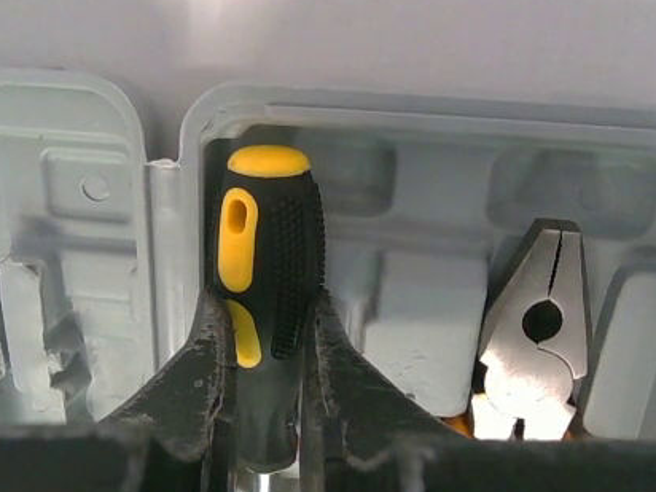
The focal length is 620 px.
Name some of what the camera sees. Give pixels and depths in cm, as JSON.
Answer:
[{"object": "screwdriver", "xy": [269, 252], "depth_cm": 13.3}]

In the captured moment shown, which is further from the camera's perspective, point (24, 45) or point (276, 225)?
point (24, 45)

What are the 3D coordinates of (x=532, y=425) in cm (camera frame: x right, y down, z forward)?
(4.9, 4.3, 15.5)

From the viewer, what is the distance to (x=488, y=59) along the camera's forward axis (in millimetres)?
145

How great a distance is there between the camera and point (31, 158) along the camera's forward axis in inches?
6.42

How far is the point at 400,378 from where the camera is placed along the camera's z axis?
15.8 centimetres

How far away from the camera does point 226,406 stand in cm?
8.6

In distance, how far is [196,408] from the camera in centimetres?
8.1

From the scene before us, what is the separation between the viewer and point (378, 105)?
128mm

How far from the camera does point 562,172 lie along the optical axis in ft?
0.48

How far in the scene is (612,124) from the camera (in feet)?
0.41

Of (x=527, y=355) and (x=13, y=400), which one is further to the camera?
(x=13, y=400)

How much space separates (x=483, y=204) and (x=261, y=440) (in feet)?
0.27

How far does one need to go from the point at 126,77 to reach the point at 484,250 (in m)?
0.10

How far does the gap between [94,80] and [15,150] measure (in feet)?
0.14

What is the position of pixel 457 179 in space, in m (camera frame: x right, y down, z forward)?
(0.030, -0.016, 0.148)

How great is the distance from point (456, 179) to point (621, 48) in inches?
1.79
